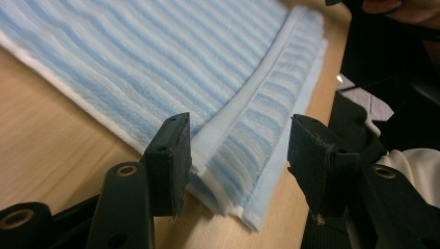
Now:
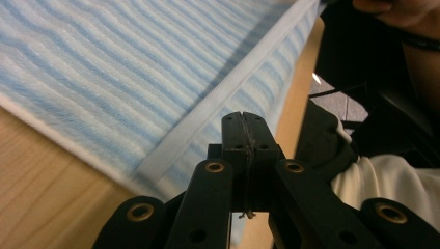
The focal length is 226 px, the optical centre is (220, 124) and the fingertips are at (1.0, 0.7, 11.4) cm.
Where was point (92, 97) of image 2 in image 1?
[125, 75]
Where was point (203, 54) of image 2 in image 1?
[231, 44]
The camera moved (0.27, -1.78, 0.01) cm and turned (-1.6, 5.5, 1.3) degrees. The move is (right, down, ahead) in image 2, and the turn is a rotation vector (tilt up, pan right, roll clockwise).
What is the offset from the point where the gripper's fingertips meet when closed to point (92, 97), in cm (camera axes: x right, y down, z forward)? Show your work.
Same point in image 1: (125, 75)
Lens distortion: small
Corrected for the turn = (125, 75) rotated by (1.6, -5.5, -1.3) degrees = (96, 68)
Disparity in y = 68 - 97 = -29 px
Pixels from centre = 68 - 124 = -56 px
Depth = (focal length · move down - pixels from centre · move ahead) / disparity = (226 · (-1.78) - (-56) · 0.01) / (-29) = (-402.28 - (-0.56)) / (-29) = -401.72 / (-29) = 13.9 cm
Right of the camera = (x - centre x) · depth / focal length = (92 - 220) · 13.9 / 226 = -7.9 cm
Down from the camera = (y - centre y) · depth / focal length = (97 - 124) · 13.9 / 226 = -1.7 cm
From the fingertips = (right, down, depth) - fingertips = (-7.9, -1.7, 13.9) - (1.0, 0.7, 11.4) = (-8.9, -2.4, 2.5) cm
Between the fingers? no
